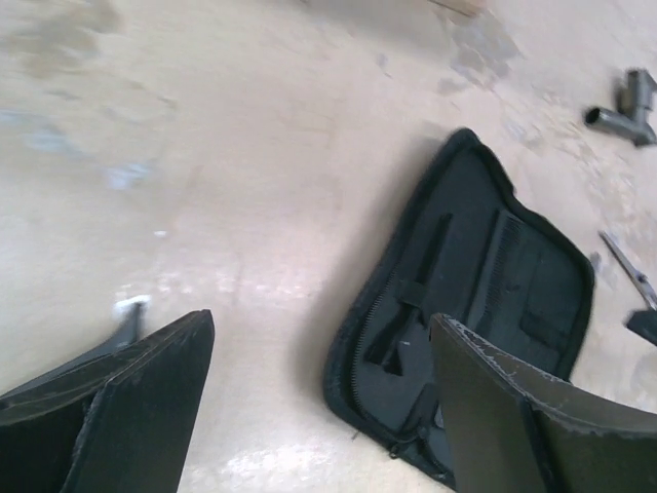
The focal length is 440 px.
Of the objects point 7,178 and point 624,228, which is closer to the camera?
point 7,178

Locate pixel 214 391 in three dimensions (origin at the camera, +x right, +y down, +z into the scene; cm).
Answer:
(-6.1, 7.7, 23.5)

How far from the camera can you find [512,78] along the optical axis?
1.253 ft

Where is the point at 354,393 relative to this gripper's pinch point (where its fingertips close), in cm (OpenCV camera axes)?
(1.7, 5.6, 9.5)

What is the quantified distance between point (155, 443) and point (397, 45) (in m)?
0.31

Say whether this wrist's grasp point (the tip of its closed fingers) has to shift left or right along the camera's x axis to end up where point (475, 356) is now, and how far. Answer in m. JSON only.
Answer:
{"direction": "right", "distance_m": 0.037}

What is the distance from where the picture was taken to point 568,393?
0.262ft

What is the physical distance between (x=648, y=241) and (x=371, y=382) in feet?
1.26

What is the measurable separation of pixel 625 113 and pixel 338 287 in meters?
0.39

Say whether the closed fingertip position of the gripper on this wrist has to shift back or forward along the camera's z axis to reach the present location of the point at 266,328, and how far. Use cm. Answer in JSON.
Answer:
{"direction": "forward", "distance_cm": 10.5}

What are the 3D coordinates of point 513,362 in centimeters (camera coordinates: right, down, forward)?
(4.2, 2.6, 9.8)

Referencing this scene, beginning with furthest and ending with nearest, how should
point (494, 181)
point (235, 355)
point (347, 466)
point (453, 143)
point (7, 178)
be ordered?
point (494, 181) → point (453, 143) → point (347, 466) → point (235, 355) → point (7, 178)

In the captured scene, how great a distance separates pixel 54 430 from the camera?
6.7 cm

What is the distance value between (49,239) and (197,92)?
0.11 metres

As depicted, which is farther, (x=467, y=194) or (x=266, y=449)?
(x=467, y=194)

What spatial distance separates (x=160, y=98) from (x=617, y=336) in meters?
0.44

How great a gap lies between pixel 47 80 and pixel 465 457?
24.2 cm

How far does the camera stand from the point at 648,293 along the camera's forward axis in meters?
0.44

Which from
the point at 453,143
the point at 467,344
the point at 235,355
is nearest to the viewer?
the point at 467,344

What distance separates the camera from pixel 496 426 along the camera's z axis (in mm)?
84

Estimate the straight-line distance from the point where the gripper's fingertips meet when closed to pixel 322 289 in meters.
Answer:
0.12

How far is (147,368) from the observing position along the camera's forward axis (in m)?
0.10

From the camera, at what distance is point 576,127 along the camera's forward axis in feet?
1.38

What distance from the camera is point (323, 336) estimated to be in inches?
10.58

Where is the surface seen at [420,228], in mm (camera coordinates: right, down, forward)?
(59, -11, 281)

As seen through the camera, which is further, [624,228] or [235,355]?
[624,228]

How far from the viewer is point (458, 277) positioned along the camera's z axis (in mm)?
308
